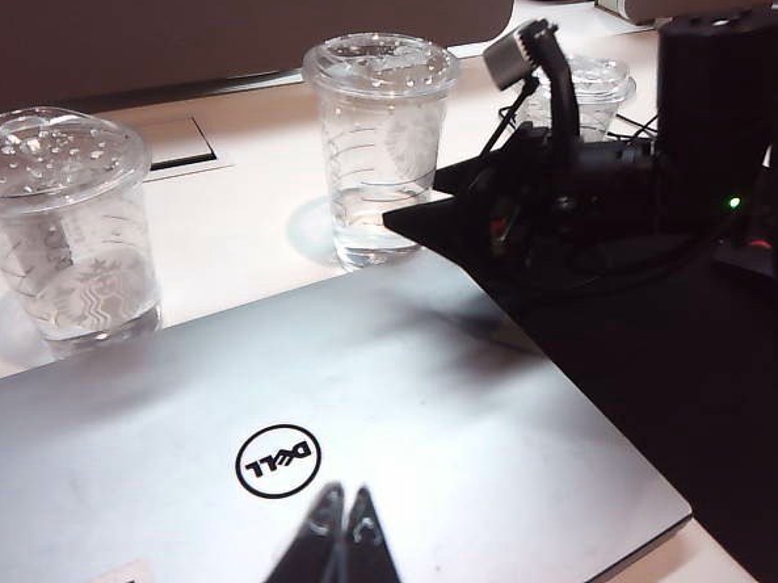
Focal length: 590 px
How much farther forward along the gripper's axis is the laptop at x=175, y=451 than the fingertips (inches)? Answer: 5.7 inches.
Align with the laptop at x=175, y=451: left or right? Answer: Left.
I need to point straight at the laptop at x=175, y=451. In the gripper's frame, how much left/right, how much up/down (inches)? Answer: Left: 4.1 inches; down: 5.4 inches.
